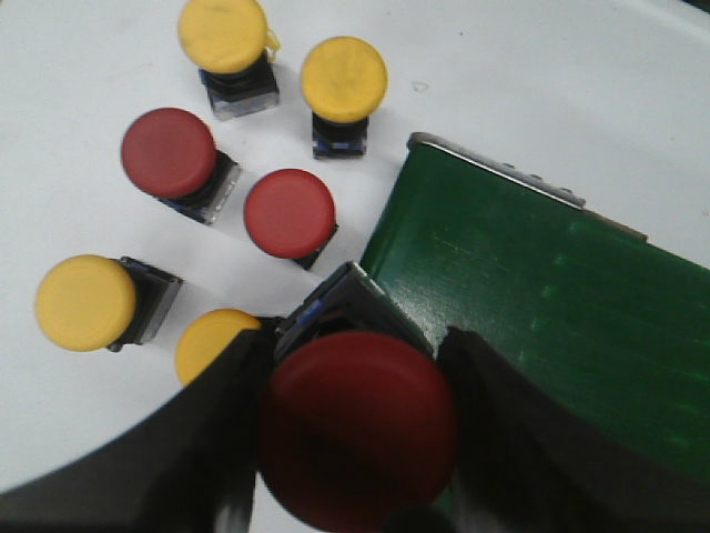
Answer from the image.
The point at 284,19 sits 31.5 cm from the camera.
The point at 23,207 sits 29.3 cm from the camera.
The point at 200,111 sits 30.5 cm from the camera.
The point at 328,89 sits 23.3 cm from the camera.
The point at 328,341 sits 10.7 cm from the camera.
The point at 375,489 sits 10.1 cm from the camera.
